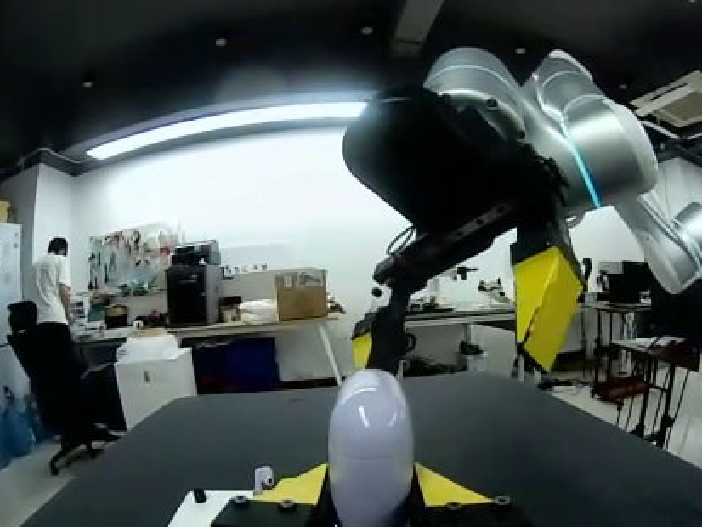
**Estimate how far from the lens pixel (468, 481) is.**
28.3 centimetres

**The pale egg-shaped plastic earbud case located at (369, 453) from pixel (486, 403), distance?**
49.4 centimetres

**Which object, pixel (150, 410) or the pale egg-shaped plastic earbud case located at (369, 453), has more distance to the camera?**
Pixel (150, 410)

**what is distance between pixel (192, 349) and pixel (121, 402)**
78.6 centimetres

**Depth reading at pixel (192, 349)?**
254.3 centimetres

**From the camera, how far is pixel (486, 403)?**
49.8 centimetres

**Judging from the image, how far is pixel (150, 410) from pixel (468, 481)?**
218.3 centimetres

